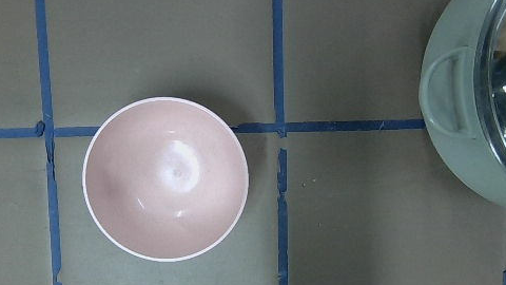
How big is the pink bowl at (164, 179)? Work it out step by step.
Physical size ~ 14.6 cm
Edges: (84, 171), (246, 186)
Size in pixels = sqrt((246 - 84)**2 + (186 - 171)**2) = 163 px
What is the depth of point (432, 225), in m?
0.516
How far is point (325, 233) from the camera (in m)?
0.516
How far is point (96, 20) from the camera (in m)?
0.492
